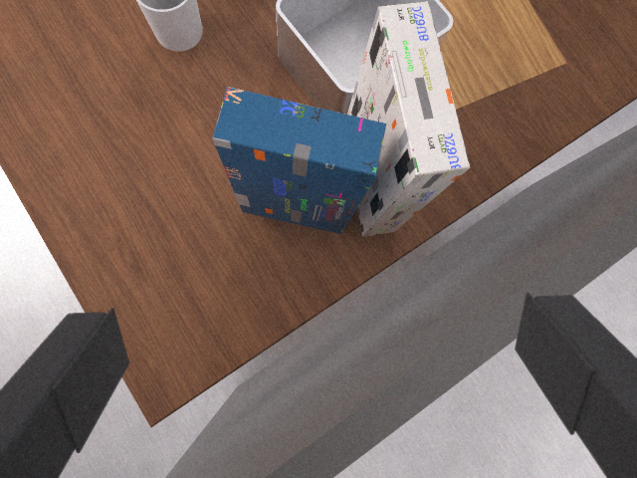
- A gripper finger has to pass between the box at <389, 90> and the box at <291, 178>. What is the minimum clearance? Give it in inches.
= 0.3
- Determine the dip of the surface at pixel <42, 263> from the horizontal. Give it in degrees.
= 0
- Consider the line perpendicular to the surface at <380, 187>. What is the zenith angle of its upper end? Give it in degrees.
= 90
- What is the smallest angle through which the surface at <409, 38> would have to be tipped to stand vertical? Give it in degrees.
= 90
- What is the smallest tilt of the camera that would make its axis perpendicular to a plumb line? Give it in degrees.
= 78
